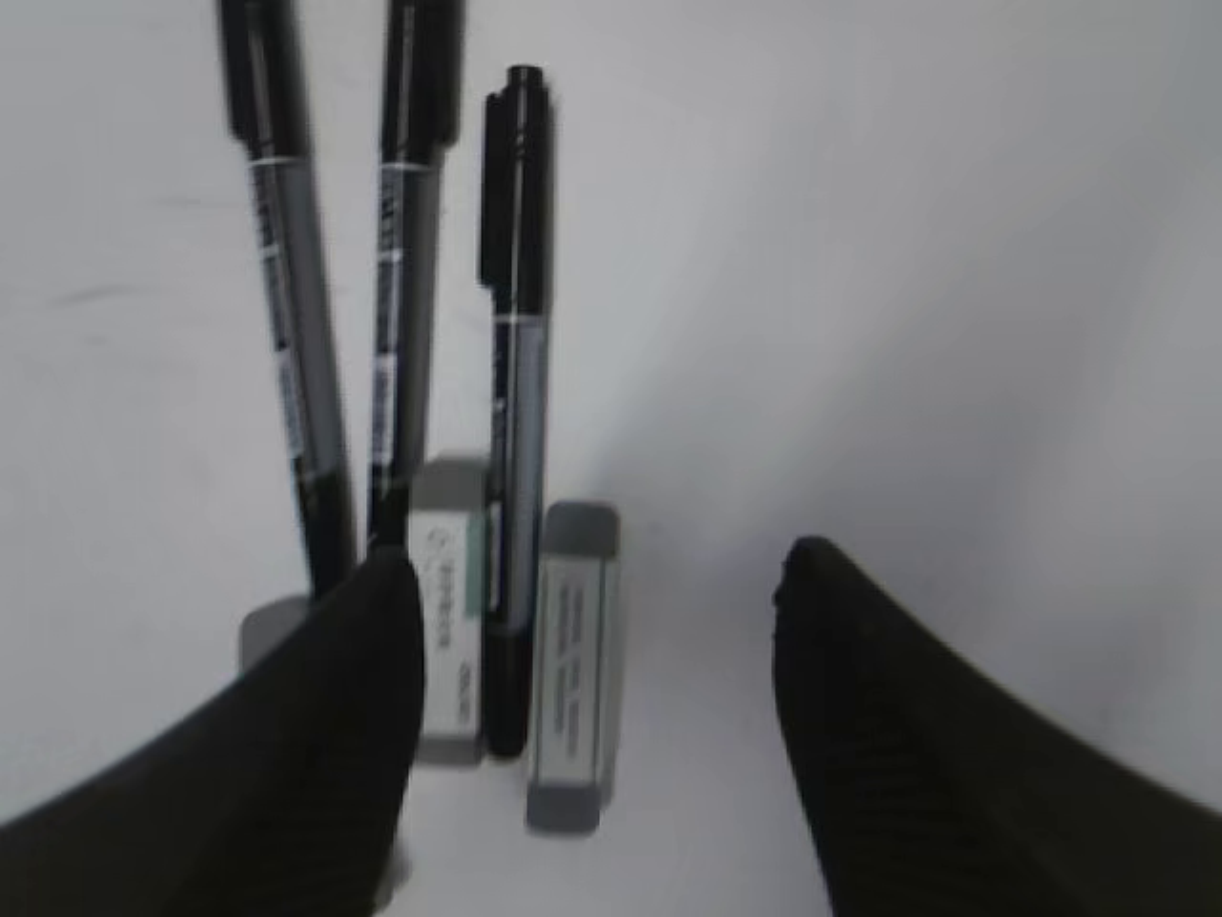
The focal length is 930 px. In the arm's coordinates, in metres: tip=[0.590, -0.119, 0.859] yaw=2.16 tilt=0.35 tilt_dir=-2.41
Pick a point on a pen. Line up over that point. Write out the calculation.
Pen: at (512, 344)
Spot straight below the gripper: (617, 516)
Error right in the image ≈ -0.022 m
Error up in the image ≈ 0.036 m
Image right, in the arm's axes = (cos(yaw), sin(yaw)) = (cos(2.16), sin(2.16)) = (-0.556, 0.831)
Image up, in the arm's axes = (-sin(yaw), cos(yaw)) = (-0.831, -0.556)
Move = error right × image right + error up × image up = -0.022 × (-0.556, 0.831) + 0.036 × (-0.831, -0.556) = (-0.018, -0.038) m
Goal = tip + move = (0.590, -0.119) + (-0.018, -0.038) = (0.572, -0.157) m
Distance to move = √((-0.018)² + (-0.038)²) = 0.042 m
Already lined up (within 0.02 m)? 0.042 ≥ 0.02, so no
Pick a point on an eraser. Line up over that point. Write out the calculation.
Eraser: at (575, 660)
Spot straight below the gripper: (617, 516)
Error right in the image ≈ -0.009 m
Error up in the image ≈ -0.028 m
Image right, in the arm's axes = (cos(yaw), sin(yaw)) = (cos(2.16), sin(2.16)) = (-0.556, 0.831)
Image up, in the arm's axes = (-sin(yaw), cos(yaw)) = (-0.831, -0.556)
Move = error right × image right + error up × image up = -0.009 × (-0.556, 0.831) + (-0.028) × (-0.831, -0.556) = (0.028, 0.008) m
Goal = tip + move = (0.590, -0.119) + (0.028, 0.008) = (0.618, -0.111) m
Distance to move = √(0.028² + 0.008²) = 0.029 m
Already lined up (within 0.02 m)? 0.029 ≥ 0.02, so no
